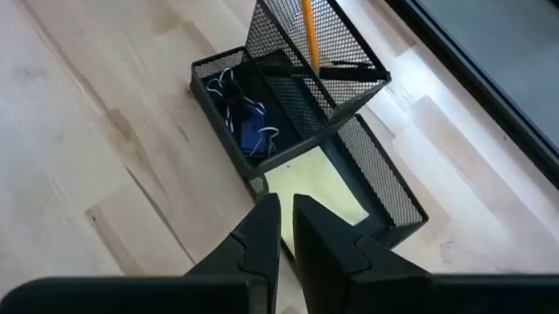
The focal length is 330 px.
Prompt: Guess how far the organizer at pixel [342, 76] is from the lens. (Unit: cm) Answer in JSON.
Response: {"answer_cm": 25}

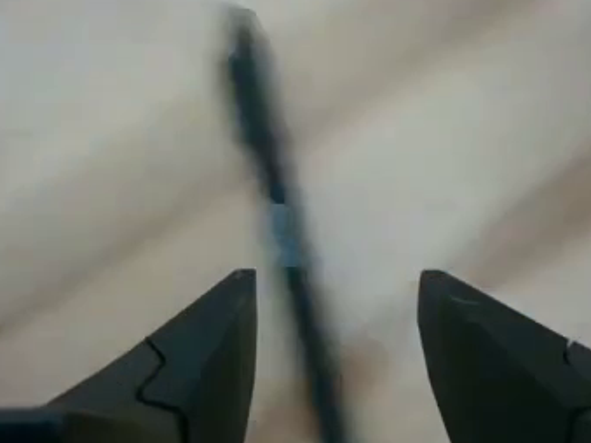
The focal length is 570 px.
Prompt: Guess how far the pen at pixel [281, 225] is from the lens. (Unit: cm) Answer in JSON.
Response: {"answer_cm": 16}

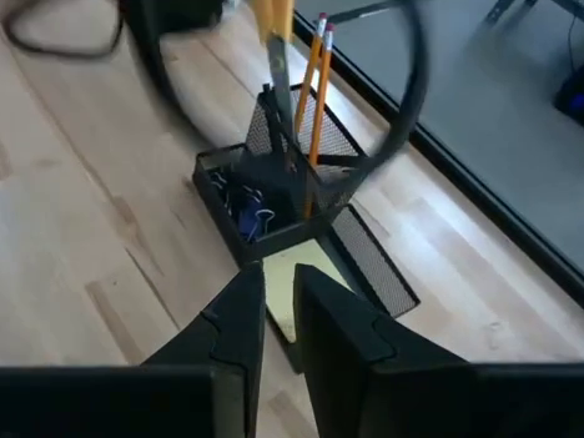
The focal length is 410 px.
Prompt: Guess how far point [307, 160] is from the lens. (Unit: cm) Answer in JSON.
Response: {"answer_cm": 32}

